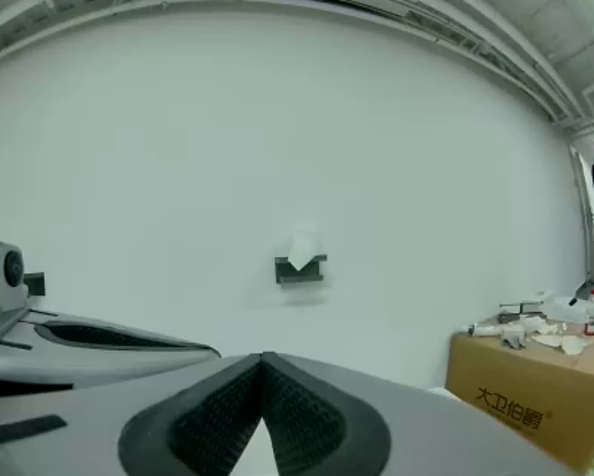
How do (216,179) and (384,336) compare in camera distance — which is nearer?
(216,179)

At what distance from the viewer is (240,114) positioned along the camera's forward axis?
2.612 feet

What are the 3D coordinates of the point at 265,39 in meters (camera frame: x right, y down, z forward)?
(-0.119, -0.960, 0.864)

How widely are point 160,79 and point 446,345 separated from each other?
1.84 m

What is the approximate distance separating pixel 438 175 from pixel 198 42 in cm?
132.9

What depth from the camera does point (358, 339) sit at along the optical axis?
35.06 inches

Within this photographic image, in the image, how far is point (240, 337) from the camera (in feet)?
2.51

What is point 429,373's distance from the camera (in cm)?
98.8

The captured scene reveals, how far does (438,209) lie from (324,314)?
773mm

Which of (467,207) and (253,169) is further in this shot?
(467,207)

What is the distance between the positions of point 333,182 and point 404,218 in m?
0.38

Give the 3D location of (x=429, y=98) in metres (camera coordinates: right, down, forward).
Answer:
(0.806, -0.819, 1.139)

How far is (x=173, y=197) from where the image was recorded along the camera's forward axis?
71.0 centimetres

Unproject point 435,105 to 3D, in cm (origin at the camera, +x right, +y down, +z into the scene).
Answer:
(84.1, -77.7, 114.6)

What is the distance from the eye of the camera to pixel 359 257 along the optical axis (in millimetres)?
913

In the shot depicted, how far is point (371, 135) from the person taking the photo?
0.98 m

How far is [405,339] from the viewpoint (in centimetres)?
95.2

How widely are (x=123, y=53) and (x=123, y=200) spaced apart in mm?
724

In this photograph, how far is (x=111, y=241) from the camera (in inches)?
25.33

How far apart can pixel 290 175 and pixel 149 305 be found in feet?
2.38

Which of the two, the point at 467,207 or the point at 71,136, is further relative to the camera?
the point at 467,207
